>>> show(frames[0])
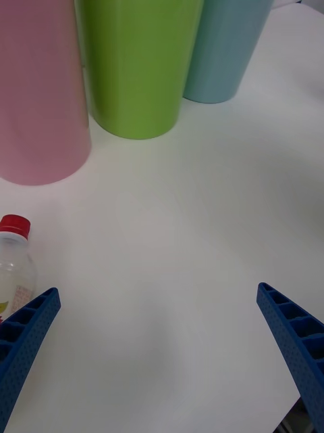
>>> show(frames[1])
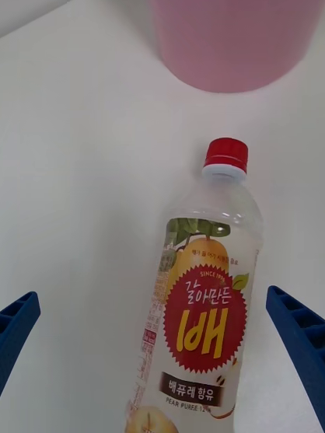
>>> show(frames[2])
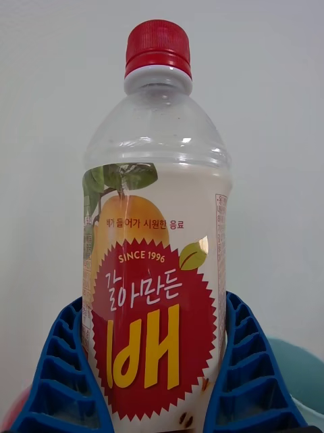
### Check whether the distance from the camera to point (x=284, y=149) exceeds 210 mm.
Yes.

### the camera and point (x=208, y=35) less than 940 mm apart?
Yes.

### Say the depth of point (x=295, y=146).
457 mm.

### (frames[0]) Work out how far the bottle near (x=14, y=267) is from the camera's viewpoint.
254 mm.

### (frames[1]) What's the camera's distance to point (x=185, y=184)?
266 mm.

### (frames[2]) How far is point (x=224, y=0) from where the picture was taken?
421 mm.

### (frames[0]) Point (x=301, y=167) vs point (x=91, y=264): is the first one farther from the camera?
Yes.

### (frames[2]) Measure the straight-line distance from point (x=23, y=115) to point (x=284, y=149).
406 mm.

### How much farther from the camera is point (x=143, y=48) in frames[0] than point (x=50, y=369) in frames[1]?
72 mm.

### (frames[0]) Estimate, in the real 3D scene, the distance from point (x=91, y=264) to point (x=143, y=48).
260 mm.

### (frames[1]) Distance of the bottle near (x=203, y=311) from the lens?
173 mm.

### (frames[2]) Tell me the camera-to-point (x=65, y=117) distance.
356 mm.

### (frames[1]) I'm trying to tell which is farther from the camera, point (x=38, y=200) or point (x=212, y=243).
Point (x=38, y=200).

